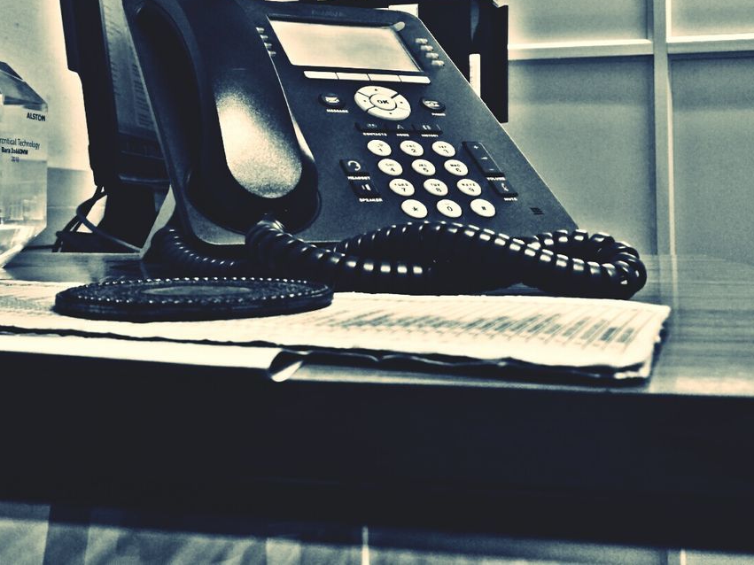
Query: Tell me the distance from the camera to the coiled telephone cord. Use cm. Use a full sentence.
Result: From the lens, the coiled telephone cord is about 58.4 centimetres away.
